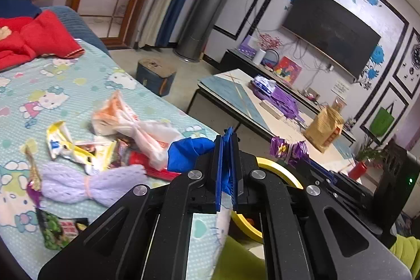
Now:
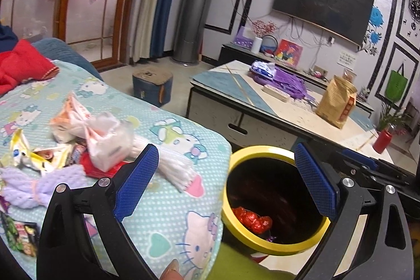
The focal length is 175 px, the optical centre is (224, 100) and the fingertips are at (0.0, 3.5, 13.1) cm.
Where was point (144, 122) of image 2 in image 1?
[177, 126]
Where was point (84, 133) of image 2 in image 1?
[134, 133]
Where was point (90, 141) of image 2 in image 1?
[150, 145]
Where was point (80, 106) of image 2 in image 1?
[125, 106]
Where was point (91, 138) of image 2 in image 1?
[149, 143]
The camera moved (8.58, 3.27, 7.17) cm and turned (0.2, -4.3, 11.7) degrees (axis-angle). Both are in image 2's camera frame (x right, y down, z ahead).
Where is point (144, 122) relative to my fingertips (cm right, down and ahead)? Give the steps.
Same point in image 1: (177, 126)
Lens distortion: too large to triangulate
Estimated depth: about 29.4 cm
Right of the camera: about -14.5 cm
Down from the camera: about 4.0 cm
From the fingertips = (right, down, depth) - fingertips = (-14.5, 4.0, 29.4) - (0.0, 3.5, 13.1) = (-14.5, 0.5, 16.3) cm
Would closing now pinch that exact spot? no
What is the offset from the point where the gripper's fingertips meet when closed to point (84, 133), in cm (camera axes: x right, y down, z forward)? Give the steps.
Same point in image 1: (134, 133)
Lens distortion: too large to triangulate
Estimated depth: about 18.4 cm
Right of the camera: about -19.7 cm
Down from the camera: about 4.7 cm
From the fingertips = (right, down, depth) - fingertips = (-19.7, 4.7, 18.4) - (0.0, 3.5, 13.1) = (-19.7, 1.2, 5.3) cm
Would closing now pinch that exact spot? no
